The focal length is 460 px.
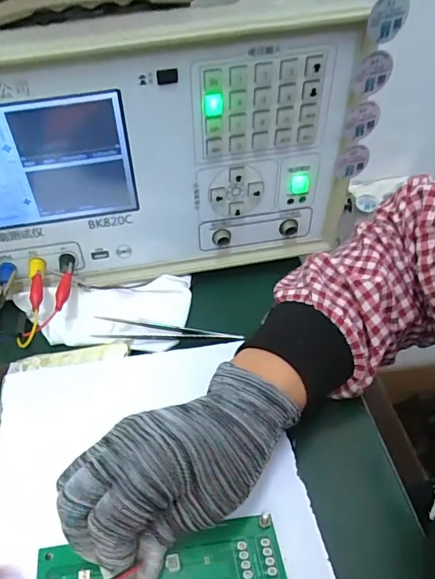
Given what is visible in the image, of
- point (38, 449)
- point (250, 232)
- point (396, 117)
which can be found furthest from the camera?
point (396, 117)

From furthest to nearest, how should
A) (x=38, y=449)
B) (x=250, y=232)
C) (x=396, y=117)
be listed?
(x=396, y=117)
(x=250, y=232)
(x=38, y=449)

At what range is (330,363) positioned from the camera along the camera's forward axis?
0.310 m

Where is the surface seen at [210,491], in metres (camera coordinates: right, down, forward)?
(-0.004, 0.103, 0.222)

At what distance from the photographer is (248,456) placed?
9.36 inches

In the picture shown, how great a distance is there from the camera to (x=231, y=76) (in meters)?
0.323

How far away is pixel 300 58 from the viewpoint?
0.327 meters

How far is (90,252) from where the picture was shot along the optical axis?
1.283 feet

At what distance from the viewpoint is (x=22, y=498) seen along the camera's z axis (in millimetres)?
271

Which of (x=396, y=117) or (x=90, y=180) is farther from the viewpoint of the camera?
(x=396, y=117)

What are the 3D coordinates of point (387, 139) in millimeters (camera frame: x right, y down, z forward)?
(201, -175, 601)

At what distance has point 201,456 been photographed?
220 millimetres

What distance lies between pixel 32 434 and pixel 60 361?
0.218 ft

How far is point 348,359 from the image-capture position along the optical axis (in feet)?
1.011

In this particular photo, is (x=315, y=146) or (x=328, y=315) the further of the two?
(x=315, y=146)

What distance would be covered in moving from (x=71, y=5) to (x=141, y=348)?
0.788ft

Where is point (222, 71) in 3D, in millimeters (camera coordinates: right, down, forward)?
(1, -138, 322)

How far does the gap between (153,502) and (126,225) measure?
9.26 inches

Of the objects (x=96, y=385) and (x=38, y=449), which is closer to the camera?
(x=38, y=449)

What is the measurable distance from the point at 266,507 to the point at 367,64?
0.949ft

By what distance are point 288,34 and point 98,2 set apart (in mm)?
128

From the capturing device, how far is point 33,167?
13.22 inches

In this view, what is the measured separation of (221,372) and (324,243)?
0.193m
